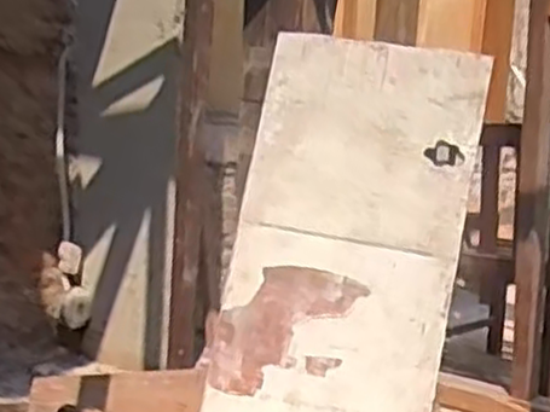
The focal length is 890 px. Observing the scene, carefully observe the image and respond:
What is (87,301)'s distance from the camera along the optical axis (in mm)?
2750

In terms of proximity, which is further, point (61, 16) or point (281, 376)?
point (61, 16)

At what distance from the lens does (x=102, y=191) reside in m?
2.789

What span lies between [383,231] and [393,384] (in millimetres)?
277

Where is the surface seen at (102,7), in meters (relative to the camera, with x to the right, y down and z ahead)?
(-0.475, -0.545, 2.577)

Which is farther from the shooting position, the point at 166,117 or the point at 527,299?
the point at 166,117

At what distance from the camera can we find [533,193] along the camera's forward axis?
2.242m

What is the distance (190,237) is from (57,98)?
877 millimetres

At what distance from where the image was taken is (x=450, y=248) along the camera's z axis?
1.582 meters

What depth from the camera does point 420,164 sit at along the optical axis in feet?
5.284

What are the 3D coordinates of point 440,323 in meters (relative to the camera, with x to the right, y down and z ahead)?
(0.297, 0.210, 1.570)

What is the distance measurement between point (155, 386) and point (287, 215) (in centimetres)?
71.9

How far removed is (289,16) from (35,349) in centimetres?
134.2

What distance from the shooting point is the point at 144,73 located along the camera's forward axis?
2.539 meters

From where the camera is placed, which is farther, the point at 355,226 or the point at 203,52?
the point at 203,52

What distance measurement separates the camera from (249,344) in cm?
157.8

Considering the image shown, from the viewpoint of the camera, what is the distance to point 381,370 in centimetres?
157.1

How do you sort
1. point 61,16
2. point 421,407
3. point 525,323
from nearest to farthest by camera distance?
1. point 421,407
2. point 525,323
3. point 61,16

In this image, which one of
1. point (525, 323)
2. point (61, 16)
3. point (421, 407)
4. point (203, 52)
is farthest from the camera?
point (61, 16)

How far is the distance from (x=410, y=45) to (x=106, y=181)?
1387 mm

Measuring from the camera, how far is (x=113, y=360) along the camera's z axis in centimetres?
270.3

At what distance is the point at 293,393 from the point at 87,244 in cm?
137.0

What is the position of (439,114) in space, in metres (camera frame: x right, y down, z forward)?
(0.297, -0.165, 1.613)
